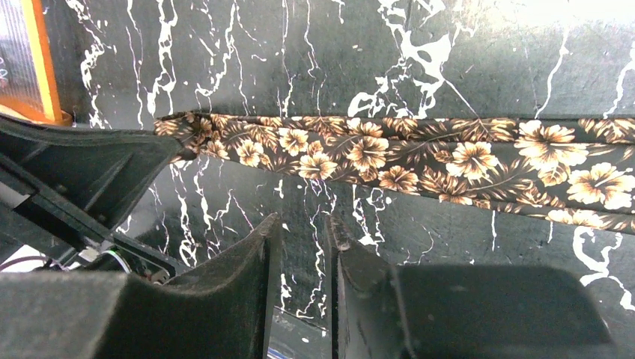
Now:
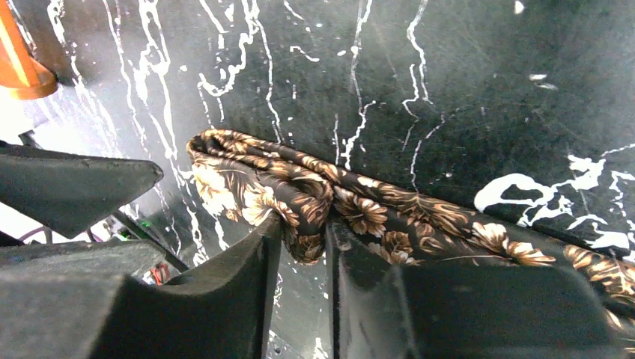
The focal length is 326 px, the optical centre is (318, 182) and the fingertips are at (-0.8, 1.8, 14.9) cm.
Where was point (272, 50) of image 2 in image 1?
[242, 59]
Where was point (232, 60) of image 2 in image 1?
[218, 70]
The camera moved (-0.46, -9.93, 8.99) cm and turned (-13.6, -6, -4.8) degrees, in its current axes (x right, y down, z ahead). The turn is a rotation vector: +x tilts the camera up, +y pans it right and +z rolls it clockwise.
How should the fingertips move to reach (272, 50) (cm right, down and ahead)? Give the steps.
Same point in image 1: (242, 59)
Lens distortion: small
Corrected for the turn = (242, 59) rotated by (13.6, 6, 4.8) degrees = (285, -42)
Shift in y = -42 − 50 = -92 px
Pixels from centre = -42 − 182 = -224 px
Depth = (focal length × move down − pixels from centre × move ahead) ÷ shift = (326 × (-9.93) − (-224) × 8.99) ÷ (-92) = (-3237.18 − (-2013.76)) ÷ (-92) = -1223.42 ÷ (-92) = 13.3 cm
Right of the camera = (x − centre x) × depth ÷ focal length = (272 − 318) × 13.3 ÷ 326 = -1.9 cm
Down from the camera = (y − centre y) × depth ÷ focal length = (50 − 182) × 13.3 ÷ 326 = -5.4 cm
Offset = (right, down, depth) − fingertips = (-1.9, -5.4, 13.3) − (-0.8, 1.8, 14.9) = (-1.1, -7.2, -1.6) cm
Between the fingers? no
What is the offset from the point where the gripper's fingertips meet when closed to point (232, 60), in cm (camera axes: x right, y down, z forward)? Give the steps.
Same point in image 1: (218, 70)
Lens distortion: small
Corrected for the turn = (218, 70) rotated by (13.6, 6, 4.8) degrees = (259, -29)
Shift in y = -29 − 60 = -89 px
Pixels from centre = -29 − 182 = -211 px
Depth = (focal length × move down − pixels from centre × move ahead) ÷ shift = (326 × (-9.93) − (-211) × 8.99) ÷ (-89) = (-3237.18 − (-1896.89)) ÷ (-89) = -1340.29 ÷ (-89) = 15.1 cm
Right of the camera = (x − centre x) × depth ÷ focal length = (232 − 318) × 15.1 ÷ 326 = -4.0 cm
Down from the camera = (y − centre y) × depth ÷ focal length = (60 − 182) × 15.1 ÷ 326 = -5.7 cm
Offset = (right, down, depth) − fingertips = (-4.0, -5.7, 15.1) − (-0.8, 1.8, 14.9) = (-3.2, -7.5, 0.2) cm
Between the fingers? no
